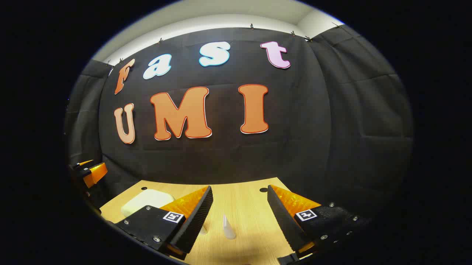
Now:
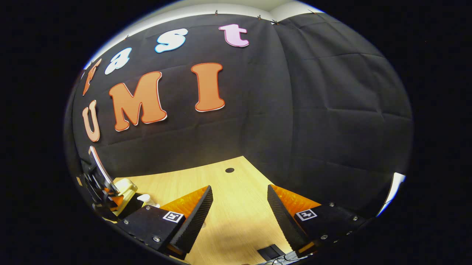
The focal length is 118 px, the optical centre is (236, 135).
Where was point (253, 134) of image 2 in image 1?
[290, 157]
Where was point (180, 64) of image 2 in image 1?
[227, 83]
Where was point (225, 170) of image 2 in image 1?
[260, 189]
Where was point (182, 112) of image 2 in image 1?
[226, 131]
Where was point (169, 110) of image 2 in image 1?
[214, 128]
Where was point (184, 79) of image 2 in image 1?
[230, 99]
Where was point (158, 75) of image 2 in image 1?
[205, 91]
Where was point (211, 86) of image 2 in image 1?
[257, 109]
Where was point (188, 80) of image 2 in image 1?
[234, 100]
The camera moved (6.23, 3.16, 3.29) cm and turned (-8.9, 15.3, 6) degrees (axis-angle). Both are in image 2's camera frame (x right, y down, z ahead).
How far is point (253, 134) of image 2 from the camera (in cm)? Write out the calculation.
Same point in image 1: (290, 157)
Lens distortion: too large to triangulate
Depth ≈ 81.2 cm
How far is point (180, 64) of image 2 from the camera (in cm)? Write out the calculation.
Same point in image 1: (227, 83)
Lens distortion: too large to triangulate
Depth ≈ 46.6 cm
